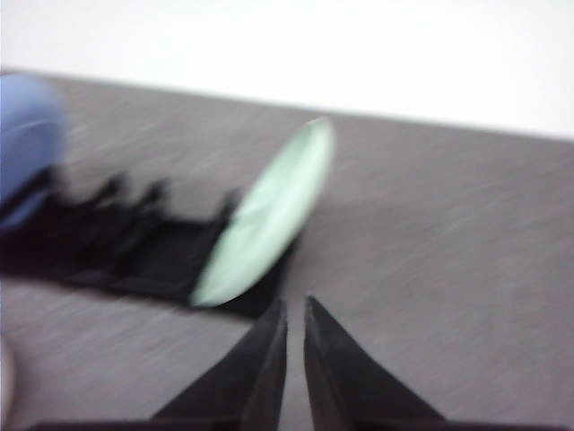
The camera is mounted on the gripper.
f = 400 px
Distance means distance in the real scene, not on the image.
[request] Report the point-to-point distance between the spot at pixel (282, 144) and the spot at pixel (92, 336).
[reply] ~40.3 centimeters
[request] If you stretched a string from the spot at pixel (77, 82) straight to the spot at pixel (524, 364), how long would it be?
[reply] Around 89.1 centimeters.
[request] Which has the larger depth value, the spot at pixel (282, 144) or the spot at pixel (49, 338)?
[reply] I think the spot at pixel (282, 144).
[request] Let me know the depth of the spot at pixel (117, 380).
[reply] The spot at pixel (117, 380) sits about 35.5 centimeters away.
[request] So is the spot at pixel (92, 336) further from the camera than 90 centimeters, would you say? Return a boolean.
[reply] false
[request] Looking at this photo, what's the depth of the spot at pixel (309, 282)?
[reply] Close to 44.5 centimeters.
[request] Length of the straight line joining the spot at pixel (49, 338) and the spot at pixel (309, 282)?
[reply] Around 25.8 centimeters, point to point.
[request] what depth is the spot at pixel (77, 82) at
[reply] It's about 82.7 centimeters away.
